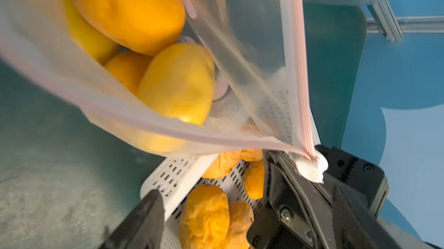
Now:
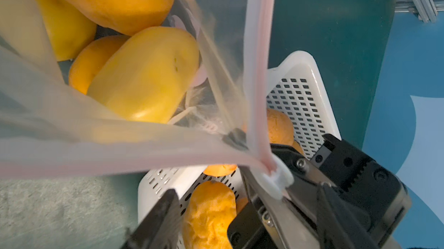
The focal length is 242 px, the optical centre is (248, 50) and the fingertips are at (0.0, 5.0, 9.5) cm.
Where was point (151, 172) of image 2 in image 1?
[152, 176]
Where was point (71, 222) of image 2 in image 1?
[78, 223]
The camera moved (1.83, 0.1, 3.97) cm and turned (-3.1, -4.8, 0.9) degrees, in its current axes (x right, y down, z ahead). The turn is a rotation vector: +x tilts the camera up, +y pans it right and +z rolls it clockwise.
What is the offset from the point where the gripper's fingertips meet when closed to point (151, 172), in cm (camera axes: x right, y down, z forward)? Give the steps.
Same point in image 1: (152, 176)
Lens distortion: small
Corrected for the turn = (152, 176) rotated by (3.1, 4.8, -0.9) degrees = (179, 158)
Shift in x = 179 − 151 = 28 px
Pixels from centre = 179 − 248 = -69 px
Depth = (focal length × move right − pixels from centre × move ahead) / shift = (242 × 1.83 − (-69) × 3.97) / 28 = (442.86 − (-273.93)) / 28 = 716.79 / 28 = 25.6 cm
Right of the camera ≈ -10.2 cm
Down from the camera ≈ 12.1 cm
Offset = (right, down, depth) − fingertips = (-10.2, 12.1, 25.6) − (0.0, 5.0, 9.5) = (-10.2, 7.1, 16.1) cm
Between the fingers? no
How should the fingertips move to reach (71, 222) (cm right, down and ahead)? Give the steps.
Same point in image 1: (78, 223)
Lens distortion: small
Corrected for the turn = (78, 223) rotated by (3.1, 4.8, -0.9) degrees = (114, 198)
Shift in x = 114 − 71 = 43 px
Pixels from centre = 114 − 248 = -134 px
Depth = (focal length × move right − pixels from centre × move ahead) / shift = (242 × 1.83 − (-134) × 3.97) / 43 = (442.86 − (-531.98)) / 43 = 974.84 / 43 = 22.7 cm
Right of the camera ≈ -16.6 cm
Down from the camera ≈ 15.2 cm
Offset = (right, down, depth) − fingertips = (-16.6, 15.2, 22.7) − (0.0, 5.0, 9.5) = (-16.6, 10.2, 13.2) cm
Between the fingers? no
